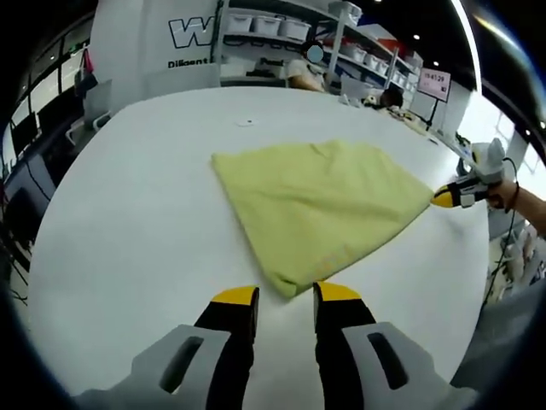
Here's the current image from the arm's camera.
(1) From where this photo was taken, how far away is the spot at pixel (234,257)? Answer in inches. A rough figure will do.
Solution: 6in
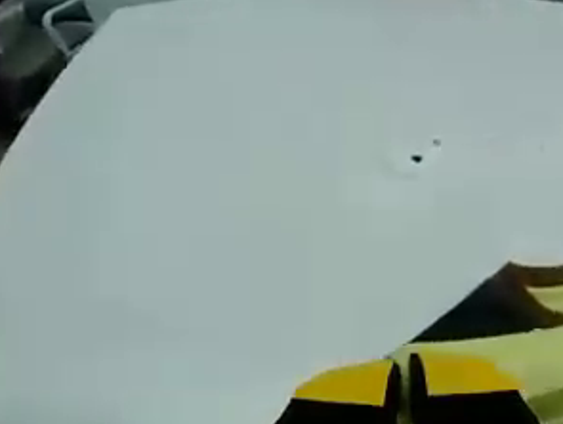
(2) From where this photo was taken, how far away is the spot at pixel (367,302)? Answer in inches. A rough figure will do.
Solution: 11in
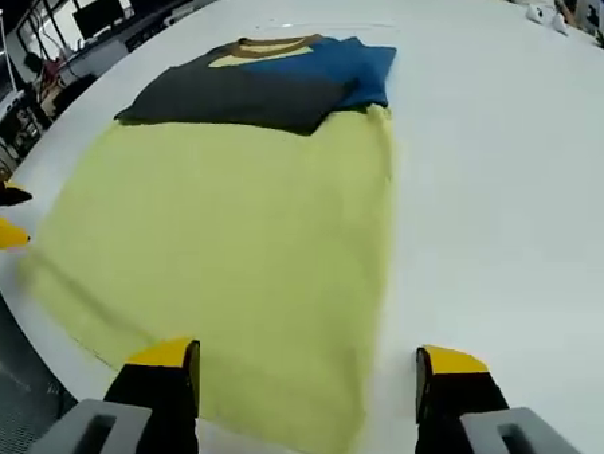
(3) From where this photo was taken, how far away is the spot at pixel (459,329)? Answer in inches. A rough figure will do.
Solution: 5in
